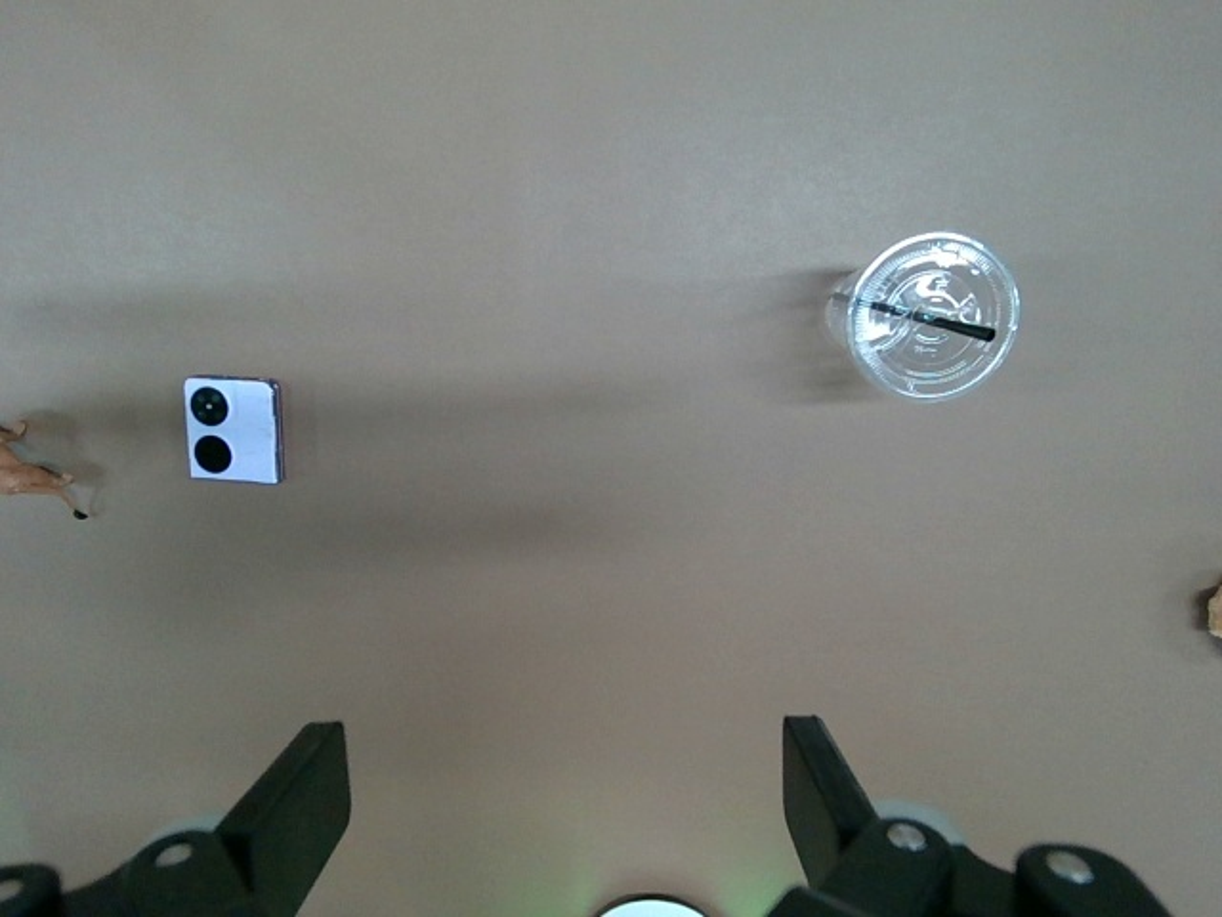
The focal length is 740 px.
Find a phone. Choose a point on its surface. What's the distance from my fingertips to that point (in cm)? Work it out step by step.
Where the fingertips would meet: at (567, 730), depth ~ 16.4 cm
Phone: at (233, 426), depth ~ 59.7 cm
Forward = object depth - fingertip depth = 59.7 - 16.4 = 43.3 cm
Right of the fingertips ~ -29.9 cm
Down from the fingertips ~ -8.8 cm
Straight-line distance = sqrt(forward**2 + right**2 + down**2) = sqrt(43.3**2 + (-29.9)**2 + (-8.8)**2) = 53.4 cm
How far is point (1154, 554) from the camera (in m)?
0.594
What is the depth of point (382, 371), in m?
0.599
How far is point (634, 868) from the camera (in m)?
0.692
